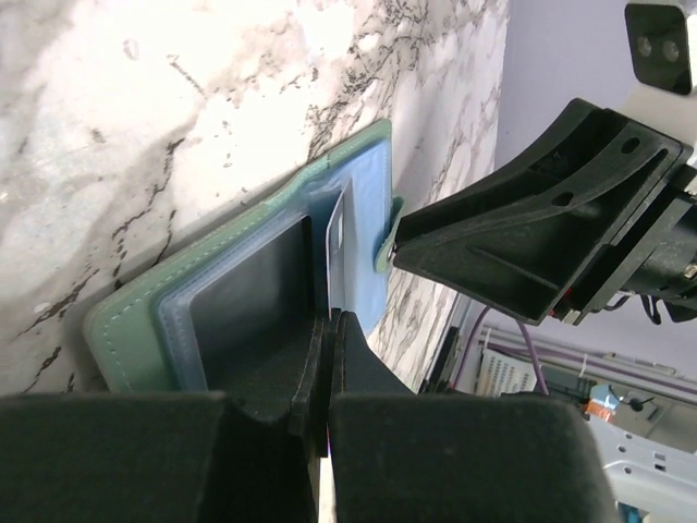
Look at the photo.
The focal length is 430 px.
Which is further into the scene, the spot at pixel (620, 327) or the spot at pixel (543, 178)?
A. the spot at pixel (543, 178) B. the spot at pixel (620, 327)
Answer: B.
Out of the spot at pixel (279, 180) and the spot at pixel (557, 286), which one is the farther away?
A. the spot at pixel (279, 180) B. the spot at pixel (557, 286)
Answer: B.
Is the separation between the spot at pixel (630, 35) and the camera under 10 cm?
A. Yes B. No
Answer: B.
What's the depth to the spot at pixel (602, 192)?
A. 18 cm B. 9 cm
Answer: A.
